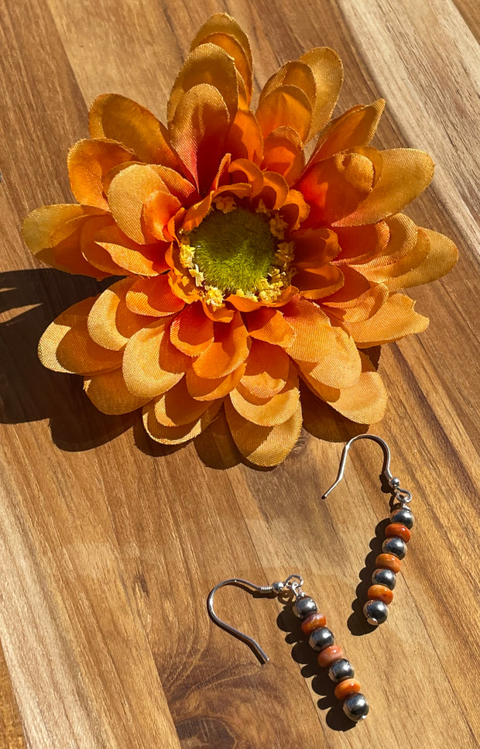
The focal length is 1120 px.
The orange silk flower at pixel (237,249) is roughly 7.8 cm across.
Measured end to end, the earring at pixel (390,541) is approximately 3.5 cm.
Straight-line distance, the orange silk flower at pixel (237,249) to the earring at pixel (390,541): 6.3 cm.
